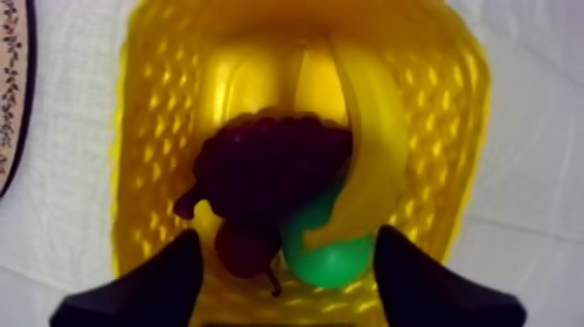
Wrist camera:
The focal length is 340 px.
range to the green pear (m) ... 0.203
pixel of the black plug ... Not in this picture.
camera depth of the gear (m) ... Not in frame.
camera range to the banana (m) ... 0.208
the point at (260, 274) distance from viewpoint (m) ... 0.235
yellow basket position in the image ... (148, 130)
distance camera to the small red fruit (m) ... 0.224
